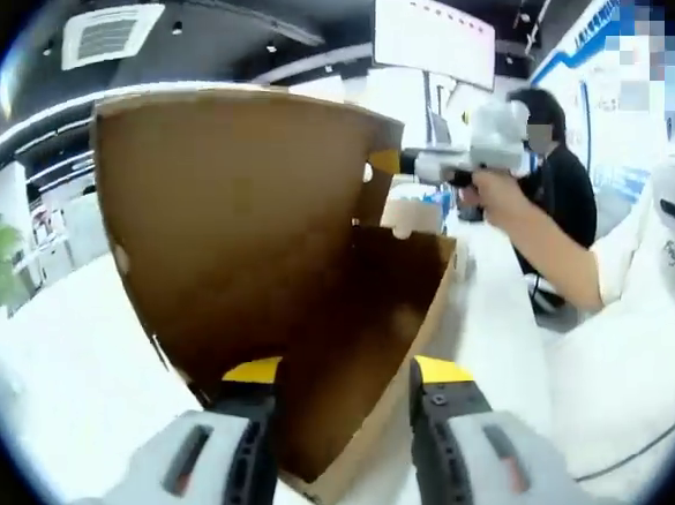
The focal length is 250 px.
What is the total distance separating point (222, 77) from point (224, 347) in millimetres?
5120

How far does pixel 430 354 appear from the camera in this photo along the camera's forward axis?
0.229m

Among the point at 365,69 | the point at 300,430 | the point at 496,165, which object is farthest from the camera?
the point at 365,69

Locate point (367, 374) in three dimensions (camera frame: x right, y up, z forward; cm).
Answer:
(2.8, -11.6, 21.0)

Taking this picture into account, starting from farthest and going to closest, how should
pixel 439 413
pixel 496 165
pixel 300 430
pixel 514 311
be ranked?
1. pixel 514 311
2. pixel 496 165
3. pixel 300 430
4. pixel 439 413

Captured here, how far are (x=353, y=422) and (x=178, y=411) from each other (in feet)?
0.556

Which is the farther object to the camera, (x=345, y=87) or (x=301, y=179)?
(x=345, y=87)

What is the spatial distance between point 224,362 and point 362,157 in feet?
0.865

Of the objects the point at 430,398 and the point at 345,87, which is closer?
the point at 430,398

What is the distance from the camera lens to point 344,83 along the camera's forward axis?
408.4cm

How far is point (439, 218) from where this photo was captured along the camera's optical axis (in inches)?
12.67

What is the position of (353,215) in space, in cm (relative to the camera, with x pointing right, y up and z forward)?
(2.1, 4.9, 31.2)

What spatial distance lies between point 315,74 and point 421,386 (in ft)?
18.328

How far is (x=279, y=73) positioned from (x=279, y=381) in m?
5.271

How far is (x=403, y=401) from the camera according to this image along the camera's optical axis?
179mm

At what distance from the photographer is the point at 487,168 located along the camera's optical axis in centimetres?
21.6

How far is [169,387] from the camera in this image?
183mm

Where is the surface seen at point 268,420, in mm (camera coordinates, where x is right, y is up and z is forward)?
(-23, -54, 62)

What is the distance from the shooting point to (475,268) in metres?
0.391

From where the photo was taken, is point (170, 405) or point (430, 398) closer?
point (430, 398)

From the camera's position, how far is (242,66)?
3.153m

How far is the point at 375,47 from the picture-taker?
0.612 metres

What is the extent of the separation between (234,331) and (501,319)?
1.027 ft
